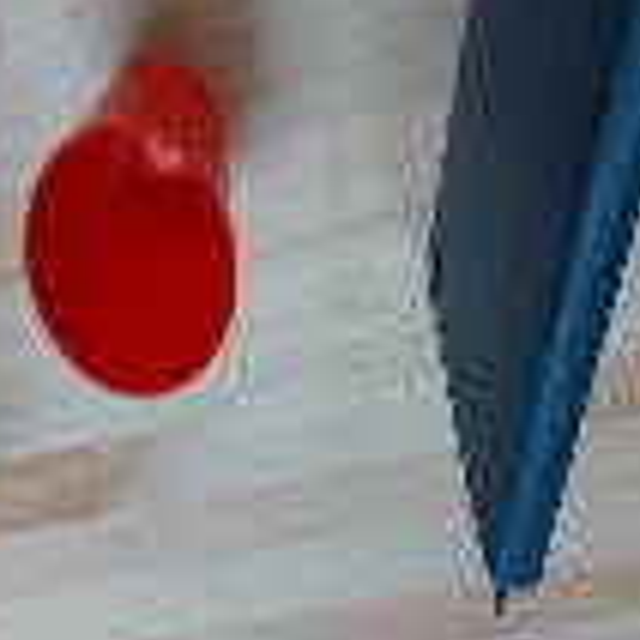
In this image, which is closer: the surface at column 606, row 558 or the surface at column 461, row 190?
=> The surface at column 606, row 558 and the surface at column 461, row 190 differ in depth, and the closer of them is the surface at column 461, row 190.
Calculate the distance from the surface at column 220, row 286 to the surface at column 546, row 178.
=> The distance separating the surface at column 220, row 286 and the surface at column 546, row 178 is roughly 12.0 cm.
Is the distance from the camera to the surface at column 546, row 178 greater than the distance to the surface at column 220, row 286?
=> no
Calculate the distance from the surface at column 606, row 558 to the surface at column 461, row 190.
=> The distance from the surface at column 606, row 558 to the surface at column 461, row 190 is 22.0 cm.
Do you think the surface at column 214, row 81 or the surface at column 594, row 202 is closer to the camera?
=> Of the surface at column 214, row 81 and the surface at column 594, row 202, nearest the camera position is the surface at column 594, row 202.
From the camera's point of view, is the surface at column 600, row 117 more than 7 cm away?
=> yes
